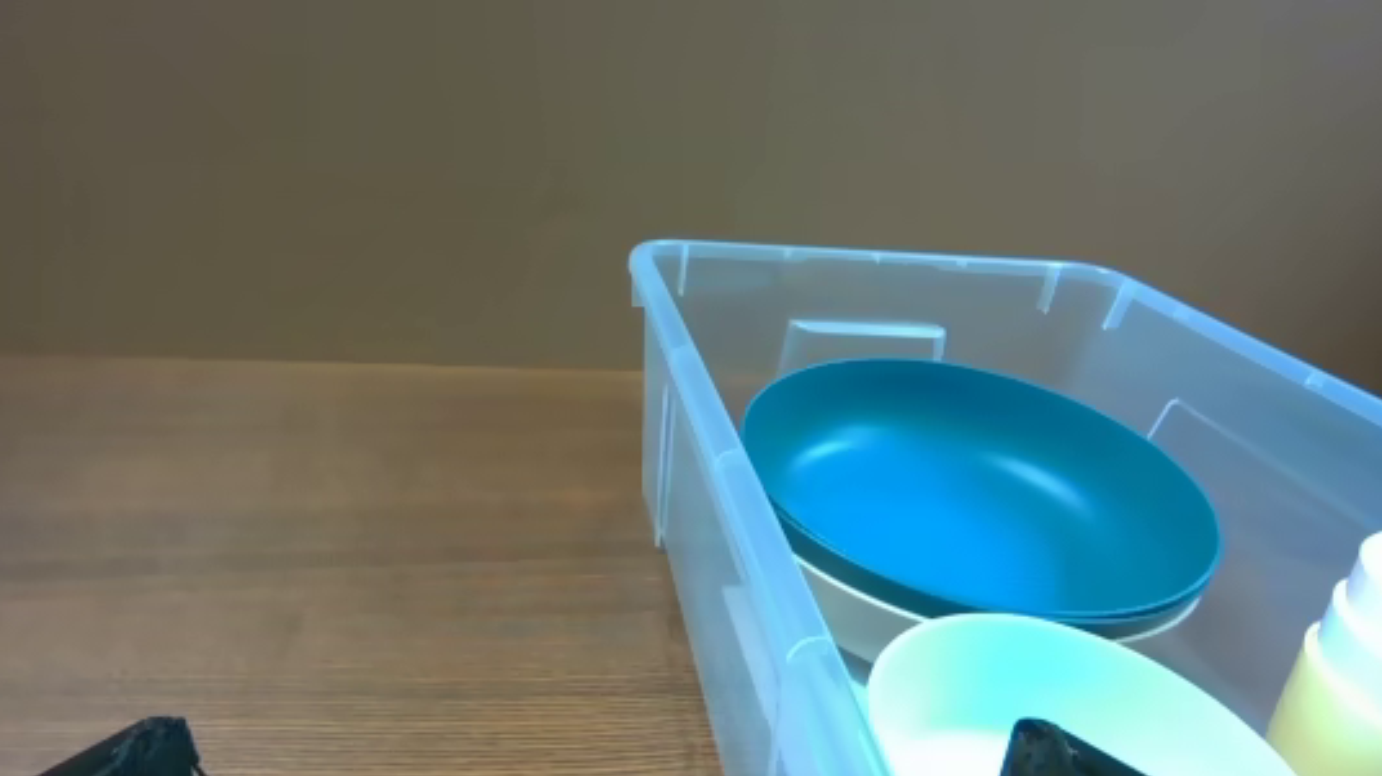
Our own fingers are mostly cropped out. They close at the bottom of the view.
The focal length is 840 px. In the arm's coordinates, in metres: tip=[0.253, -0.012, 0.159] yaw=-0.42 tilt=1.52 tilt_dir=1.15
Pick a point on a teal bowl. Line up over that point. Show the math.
Teal bowl: pixel (970, 496)
Where the gripper would land: below the picture
Error right in the picture ≈ 0.199 m
Error up in the picture ≈ 0.302 m
Picture right, in the arm's axes = (cos(yaw), sin(yaw)) = (cos(-0.42), sin(-0.42)) = (0.913, -0.408)
Picture up, in the arm's axes = (-sin(yaw), cos(yaw)) = (0.408, 0.913)
Move = error right * picture right + error up * picture up = 0.199 * (0.913, -0.408) + 0.302 * (0.408, 0.913) = (0.305, 0.195) m
New position = tip + move = (0.253, -0.012) + (0.305, 0.195) = (0.558, 0.183) m
Distance to move = sqrt(0.305^2 + 0.195^2) = 0.362 m
Lined up before the move (within 0.02 m)? 0.362 >= 0.02, so no
